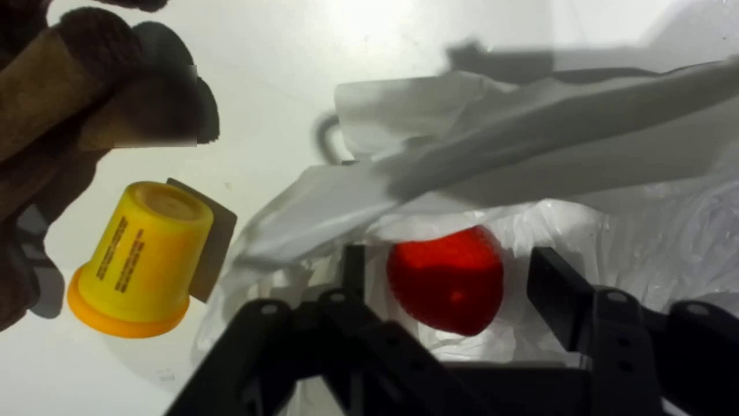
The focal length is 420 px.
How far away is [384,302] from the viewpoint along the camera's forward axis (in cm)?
17.3

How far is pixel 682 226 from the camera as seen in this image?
158 millimetres

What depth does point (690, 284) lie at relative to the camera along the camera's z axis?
16.0 cm

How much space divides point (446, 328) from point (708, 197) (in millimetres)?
107

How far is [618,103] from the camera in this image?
0.143 meters

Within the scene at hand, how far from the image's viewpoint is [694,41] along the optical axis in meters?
0.143

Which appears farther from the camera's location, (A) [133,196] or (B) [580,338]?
(A) [133,196]

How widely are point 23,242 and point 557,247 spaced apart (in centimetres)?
27.2

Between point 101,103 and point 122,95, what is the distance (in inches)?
0.41

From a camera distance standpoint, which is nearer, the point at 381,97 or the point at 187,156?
the point at 381,97

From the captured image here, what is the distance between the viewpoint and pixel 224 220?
20.7 cm

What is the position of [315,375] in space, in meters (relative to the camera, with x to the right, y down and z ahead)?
(-0.016, 0.046, 0.118)

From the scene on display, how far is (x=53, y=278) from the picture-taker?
0.243 metres

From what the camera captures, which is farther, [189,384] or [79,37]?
[79,37]

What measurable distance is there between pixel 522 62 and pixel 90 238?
0.753 ft

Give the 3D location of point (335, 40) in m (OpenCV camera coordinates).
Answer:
(-0.014, -0.067, 0.167)

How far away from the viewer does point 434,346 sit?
192mm

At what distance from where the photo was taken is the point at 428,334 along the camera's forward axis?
0.615ft

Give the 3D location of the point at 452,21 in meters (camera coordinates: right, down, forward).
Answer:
(0.030, -0.070, 0.156)

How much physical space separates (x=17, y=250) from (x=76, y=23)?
0.147 m

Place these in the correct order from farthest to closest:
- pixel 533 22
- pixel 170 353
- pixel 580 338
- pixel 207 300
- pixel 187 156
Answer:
pixel 170 353, pixel 207 300, pixel 187 156, pixel 533 22, pixel 580 338

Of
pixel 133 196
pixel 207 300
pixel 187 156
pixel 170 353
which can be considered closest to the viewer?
pixel 133 196

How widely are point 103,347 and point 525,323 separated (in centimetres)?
24.2
